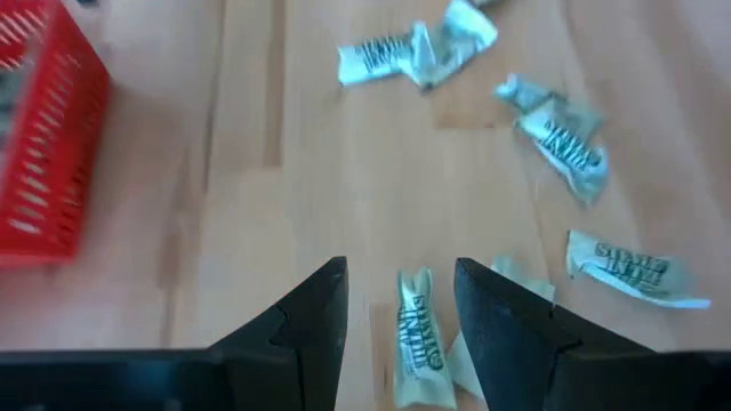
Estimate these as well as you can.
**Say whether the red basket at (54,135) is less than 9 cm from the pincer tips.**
no

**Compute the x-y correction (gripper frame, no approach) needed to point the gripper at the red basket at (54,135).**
left 16.9 cm and up 2.7 cm

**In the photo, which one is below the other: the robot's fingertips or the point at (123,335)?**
the point at (123,335)

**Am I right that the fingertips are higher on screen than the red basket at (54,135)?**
no

